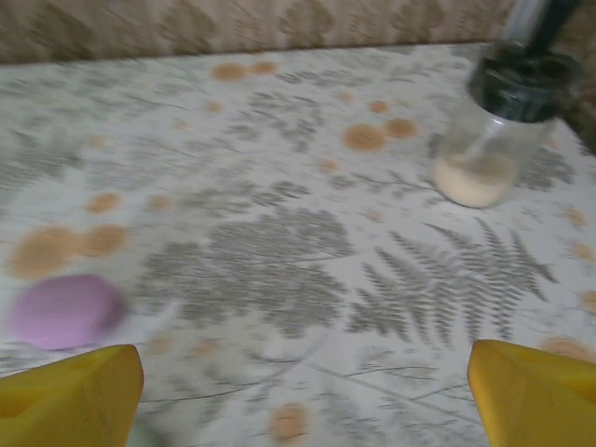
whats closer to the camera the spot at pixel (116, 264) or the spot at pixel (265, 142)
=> spot at pixel (116, 264)
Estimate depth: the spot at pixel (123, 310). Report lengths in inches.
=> 9.4
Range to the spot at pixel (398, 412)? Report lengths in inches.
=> 8.1
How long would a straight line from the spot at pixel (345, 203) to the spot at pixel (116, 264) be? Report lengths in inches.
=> 7.1
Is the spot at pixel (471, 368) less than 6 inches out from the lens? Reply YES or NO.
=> YES
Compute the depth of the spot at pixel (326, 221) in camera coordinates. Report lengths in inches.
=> 11.3
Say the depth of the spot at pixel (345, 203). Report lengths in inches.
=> 11.8
